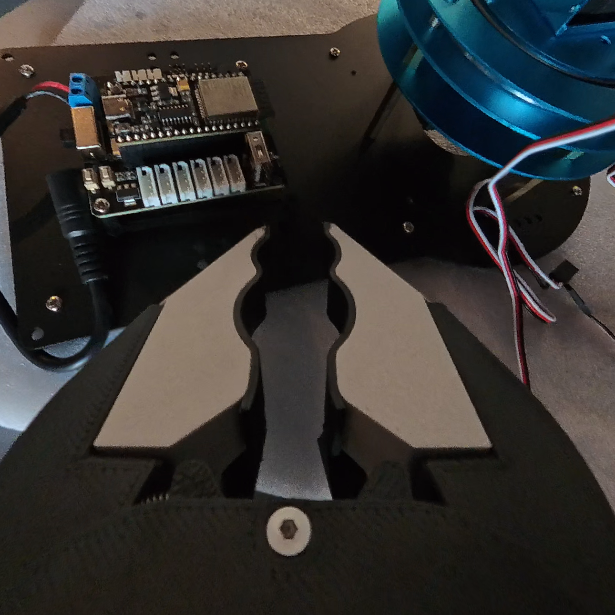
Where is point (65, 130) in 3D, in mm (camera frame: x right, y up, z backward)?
(-83, 62, -124)

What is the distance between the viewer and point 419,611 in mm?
48

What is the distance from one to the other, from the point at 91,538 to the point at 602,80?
0.173 meters

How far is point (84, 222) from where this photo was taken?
0.123 meters

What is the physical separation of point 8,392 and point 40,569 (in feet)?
0.329

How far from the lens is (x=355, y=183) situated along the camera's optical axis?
0.170 m

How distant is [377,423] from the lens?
70 millimetres

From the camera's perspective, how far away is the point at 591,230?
20.2 cm

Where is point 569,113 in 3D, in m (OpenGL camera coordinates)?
(0.077, 0.059, -0.108)

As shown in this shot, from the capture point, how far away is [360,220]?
0.166 m

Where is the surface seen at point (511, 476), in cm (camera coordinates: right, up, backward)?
(3.2, -2.5, -6.4)

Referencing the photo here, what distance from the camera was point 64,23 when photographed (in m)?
0.170

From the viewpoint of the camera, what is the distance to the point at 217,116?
126 millimetres

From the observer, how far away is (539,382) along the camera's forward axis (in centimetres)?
17.2
